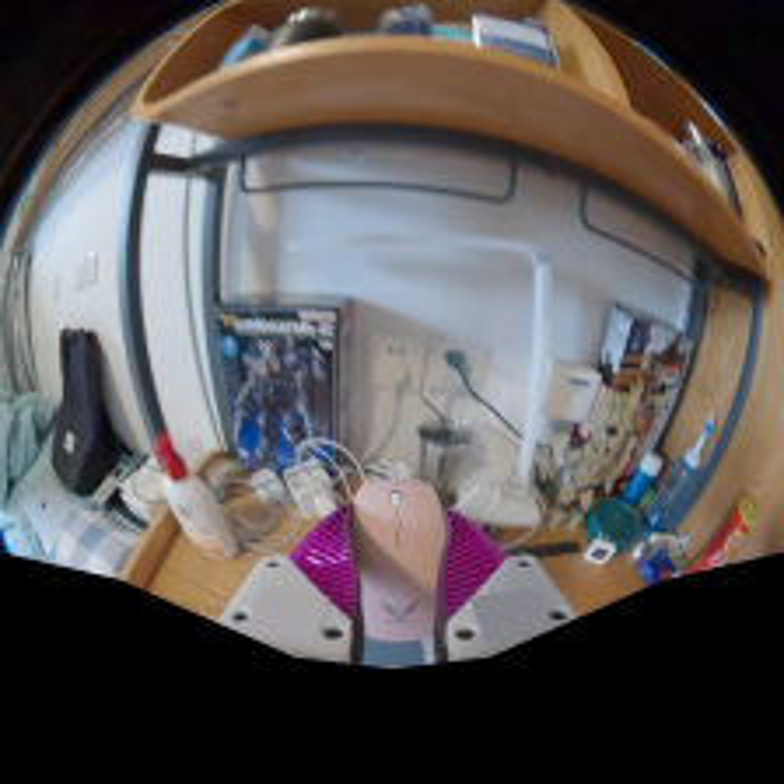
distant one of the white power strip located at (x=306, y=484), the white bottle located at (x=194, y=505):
The white power strip
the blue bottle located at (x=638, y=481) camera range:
0.428m
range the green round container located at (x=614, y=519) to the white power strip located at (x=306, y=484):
0.561m
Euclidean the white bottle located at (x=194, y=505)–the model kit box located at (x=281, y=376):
0.219m
